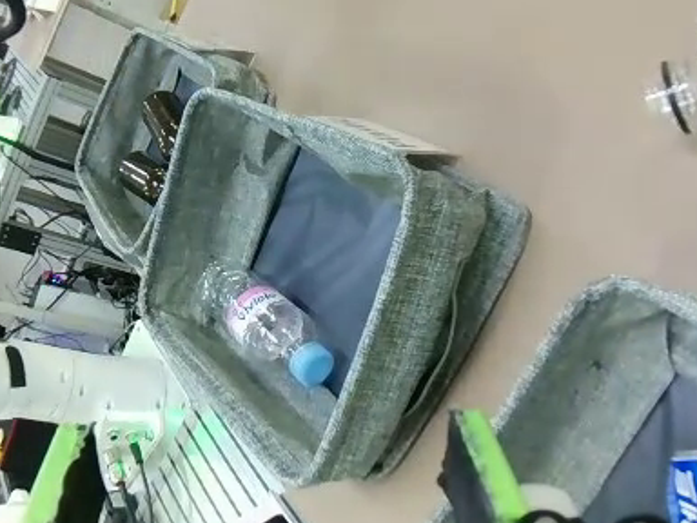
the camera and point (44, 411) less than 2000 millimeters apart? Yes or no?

yes

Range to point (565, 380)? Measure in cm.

33.3 centimeters

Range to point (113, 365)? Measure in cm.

90.4 centimeters

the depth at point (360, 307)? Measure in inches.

19.9 inches

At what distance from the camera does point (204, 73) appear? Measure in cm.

76.4 centimeters

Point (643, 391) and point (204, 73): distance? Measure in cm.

62.7 centimeters

